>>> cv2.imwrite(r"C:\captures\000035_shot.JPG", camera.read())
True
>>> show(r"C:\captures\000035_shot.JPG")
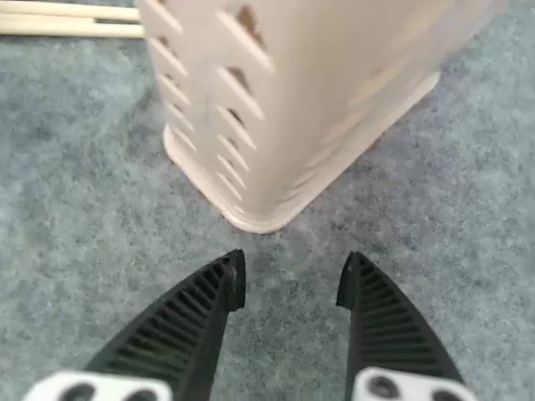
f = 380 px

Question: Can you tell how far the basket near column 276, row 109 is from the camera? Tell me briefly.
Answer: Approximately 2.9 inches.

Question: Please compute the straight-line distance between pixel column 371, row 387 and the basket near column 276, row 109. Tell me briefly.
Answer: Somewhere around 2.3 inches.

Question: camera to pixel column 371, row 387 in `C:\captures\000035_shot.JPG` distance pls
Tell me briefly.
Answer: Pixel column 371, row 387 in `C:\captures\000035_shot.JPG` sits about 2.9 inches away.

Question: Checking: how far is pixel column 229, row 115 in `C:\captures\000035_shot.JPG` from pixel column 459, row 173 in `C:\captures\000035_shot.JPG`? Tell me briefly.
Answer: About 5.5 inches.

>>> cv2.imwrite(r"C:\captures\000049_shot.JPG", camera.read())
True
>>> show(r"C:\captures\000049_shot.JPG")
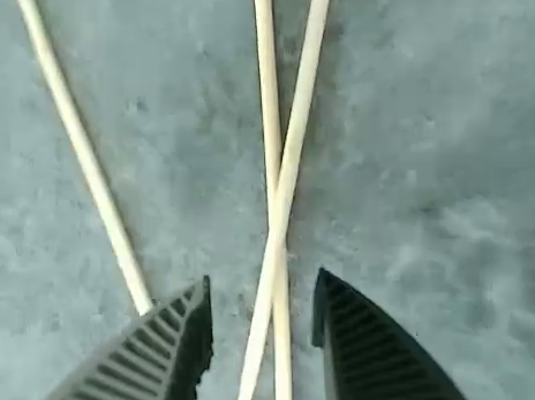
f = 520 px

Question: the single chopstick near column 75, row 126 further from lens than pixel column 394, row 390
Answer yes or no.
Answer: Yes

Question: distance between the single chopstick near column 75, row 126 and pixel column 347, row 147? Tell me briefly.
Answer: My estimate is 3.6 inches.

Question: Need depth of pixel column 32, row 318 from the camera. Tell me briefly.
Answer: It's roughly 7.7 inches from the lens.

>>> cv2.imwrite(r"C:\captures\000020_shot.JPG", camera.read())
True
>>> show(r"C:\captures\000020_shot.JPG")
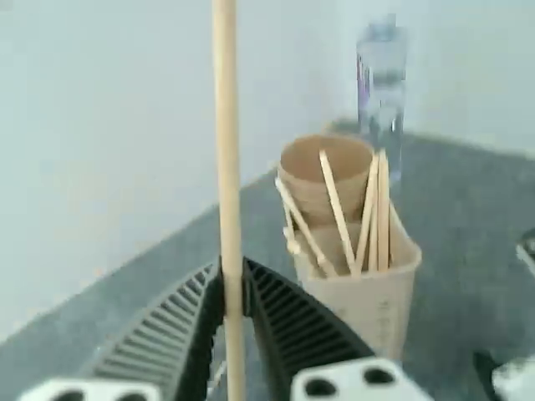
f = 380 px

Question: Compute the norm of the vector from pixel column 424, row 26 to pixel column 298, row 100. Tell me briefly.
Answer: roughly 8.9 inches

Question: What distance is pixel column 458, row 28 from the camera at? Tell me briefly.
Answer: Roughly 22.5 inches.

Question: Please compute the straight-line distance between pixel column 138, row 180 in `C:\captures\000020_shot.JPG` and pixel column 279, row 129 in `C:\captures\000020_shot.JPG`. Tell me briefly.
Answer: The distance is about 10.5 inches.

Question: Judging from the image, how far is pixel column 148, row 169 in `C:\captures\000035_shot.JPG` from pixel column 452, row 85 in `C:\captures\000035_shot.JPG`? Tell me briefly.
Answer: That's roughly 6.4 inches.

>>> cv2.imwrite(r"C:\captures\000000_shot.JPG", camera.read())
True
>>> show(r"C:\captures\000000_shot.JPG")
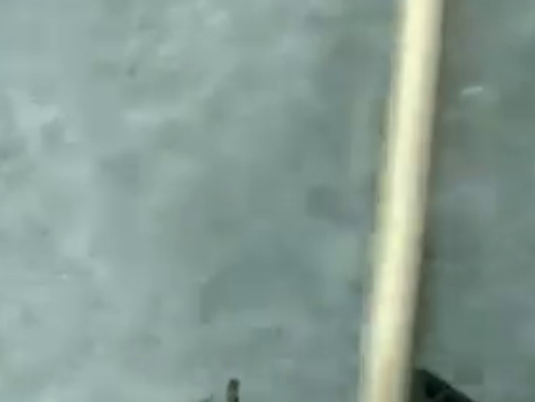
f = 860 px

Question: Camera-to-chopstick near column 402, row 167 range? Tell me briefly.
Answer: About 4.7 inches.

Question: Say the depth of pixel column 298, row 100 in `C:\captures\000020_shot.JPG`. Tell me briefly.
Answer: Depth: 26.3 inches.

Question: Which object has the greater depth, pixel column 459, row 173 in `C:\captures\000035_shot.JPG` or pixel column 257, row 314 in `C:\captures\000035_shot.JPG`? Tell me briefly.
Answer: Pixel column 459, row 173 in `C:\captures\000035_shot.JPG` is more distant.

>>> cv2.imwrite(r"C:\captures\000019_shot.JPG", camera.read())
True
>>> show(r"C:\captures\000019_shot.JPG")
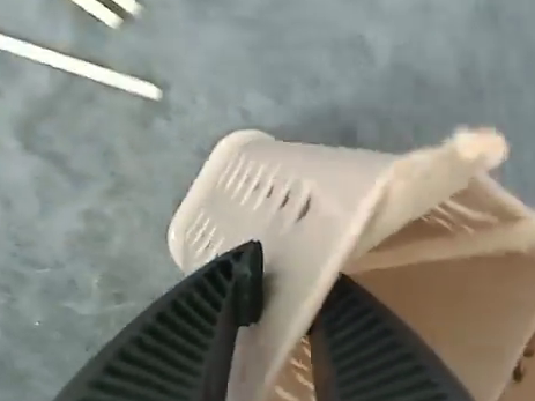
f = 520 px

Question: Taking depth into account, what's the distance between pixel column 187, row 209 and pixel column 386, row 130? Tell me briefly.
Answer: Somewhere around 4.5 inches.

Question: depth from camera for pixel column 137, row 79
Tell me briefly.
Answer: The depth is 9.4 inches.

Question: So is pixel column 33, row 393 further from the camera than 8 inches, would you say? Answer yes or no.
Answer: Yes

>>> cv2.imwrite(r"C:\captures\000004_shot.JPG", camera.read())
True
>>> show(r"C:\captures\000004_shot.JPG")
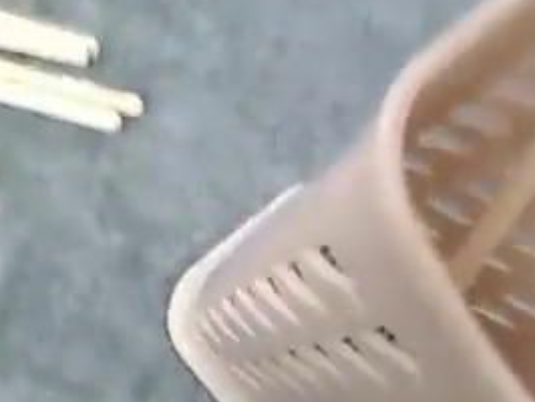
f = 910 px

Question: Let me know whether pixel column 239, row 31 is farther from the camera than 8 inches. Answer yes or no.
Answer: Yes

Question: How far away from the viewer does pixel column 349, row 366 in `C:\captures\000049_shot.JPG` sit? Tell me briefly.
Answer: It's 3.8 inches away.

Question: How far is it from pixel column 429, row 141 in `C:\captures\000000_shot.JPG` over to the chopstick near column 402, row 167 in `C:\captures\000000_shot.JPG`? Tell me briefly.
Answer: Around 0.2 inches, point to point.

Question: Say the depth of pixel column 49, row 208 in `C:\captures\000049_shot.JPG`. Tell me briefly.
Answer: It's 7.3 inches away.

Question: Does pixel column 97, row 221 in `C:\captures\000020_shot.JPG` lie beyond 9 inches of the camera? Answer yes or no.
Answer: Yes

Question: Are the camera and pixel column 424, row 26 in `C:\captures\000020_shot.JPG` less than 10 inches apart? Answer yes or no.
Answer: No

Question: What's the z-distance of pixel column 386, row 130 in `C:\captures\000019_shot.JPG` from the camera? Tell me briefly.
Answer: Pixel column 386, row 130 in `C:\captures\000019_shot.JPG` sits about 11.0 inches away.

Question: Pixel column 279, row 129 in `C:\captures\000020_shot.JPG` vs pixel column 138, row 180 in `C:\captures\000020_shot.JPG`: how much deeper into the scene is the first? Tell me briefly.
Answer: 6.2 inches.

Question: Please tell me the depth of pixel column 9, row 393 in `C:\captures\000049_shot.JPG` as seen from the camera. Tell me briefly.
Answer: Pixel column 9, row 393 in `C:\captures\000049_shot.JPG` sits about 8.0 inches away.

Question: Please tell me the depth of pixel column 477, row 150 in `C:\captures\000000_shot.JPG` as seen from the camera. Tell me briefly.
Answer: About 4.6 inches from the camera.

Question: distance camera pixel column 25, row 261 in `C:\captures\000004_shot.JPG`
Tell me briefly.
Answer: About 10.1 inches.

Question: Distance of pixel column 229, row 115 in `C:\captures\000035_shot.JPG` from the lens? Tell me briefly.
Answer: 3.7 inches.

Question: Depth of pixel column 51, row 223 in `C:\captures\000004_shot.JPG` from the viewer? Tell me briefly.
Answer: 10.3 inches, roughly.

